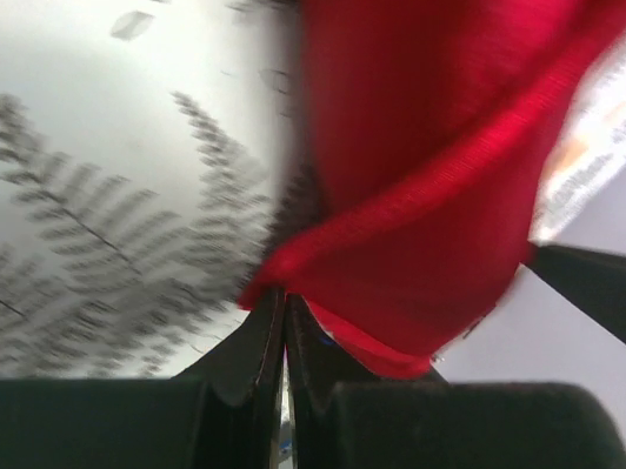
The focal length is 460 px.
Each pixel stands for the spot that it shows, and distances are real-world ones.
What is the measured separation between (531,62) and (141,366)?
0.125m

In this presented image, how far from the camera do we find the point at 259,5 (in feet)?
0.256

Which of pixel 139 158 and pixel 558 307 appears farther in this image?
pixel 558 307

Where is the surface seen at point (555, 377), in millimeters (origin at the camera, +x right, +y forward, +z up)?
(376, 725, -223)

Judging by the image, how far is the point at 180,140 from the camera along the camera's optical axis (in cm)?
8.6

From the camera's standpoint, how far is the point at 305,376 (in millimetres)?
78

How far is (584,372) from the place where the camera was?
2.293ft

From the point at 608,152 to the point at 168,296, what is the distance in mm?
482

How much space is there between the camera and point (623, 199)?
25.61 inches

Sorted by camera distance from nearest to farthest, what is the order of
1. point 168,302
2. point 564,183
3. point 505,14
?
point 505,14 → point 168,302 → point 564,183

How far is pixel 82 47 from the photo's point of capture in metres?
0.063

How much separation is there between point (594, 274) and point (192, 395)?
0.520 ft

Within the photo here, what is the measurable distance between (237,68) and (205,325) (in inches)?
3.45

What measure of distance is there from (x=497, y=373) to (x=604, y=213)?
0.305 m

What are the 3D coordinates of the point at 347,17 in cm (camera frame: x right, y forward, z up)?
(0.6, 7.8, 3.6)

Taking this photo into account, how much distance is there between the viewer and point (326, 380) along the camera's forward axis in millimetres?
77

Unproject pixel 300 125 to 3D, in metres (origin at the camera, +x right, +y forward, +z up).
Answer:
(-0.003, 0.108, 0.025)

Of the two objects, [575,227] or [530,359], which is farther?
[530,359]

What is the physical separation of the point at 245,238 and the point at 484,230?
0.204 feet

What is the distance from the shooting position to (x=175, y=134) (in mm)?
85

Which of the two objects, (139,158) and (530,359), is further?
(530,359)

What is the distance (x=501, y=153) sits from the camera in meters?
0.093

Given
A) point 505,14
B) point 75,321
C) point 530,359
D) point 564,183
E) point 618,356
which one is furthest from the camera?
point 530,359
